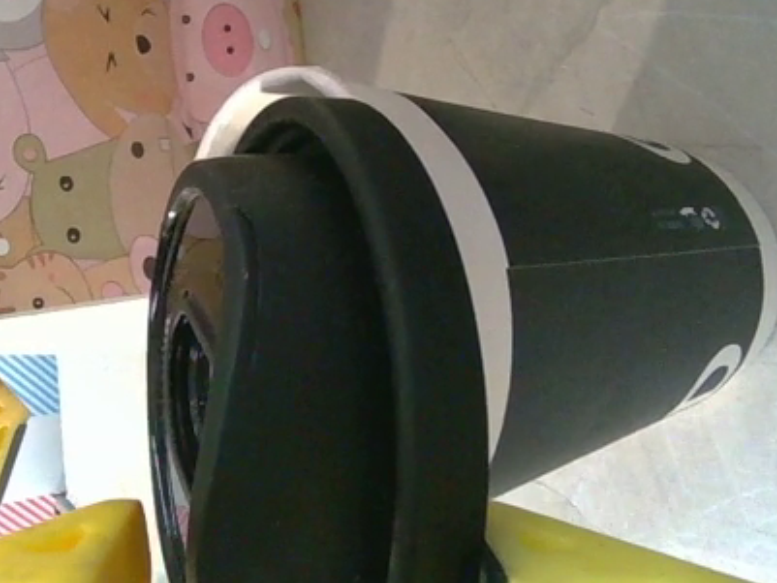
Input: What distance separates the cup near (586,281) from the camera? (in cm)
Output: 12.1 cm.
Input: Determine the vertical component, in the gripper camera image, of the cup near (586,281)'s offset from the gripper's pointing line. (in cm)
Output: Up by 1.5 cm.
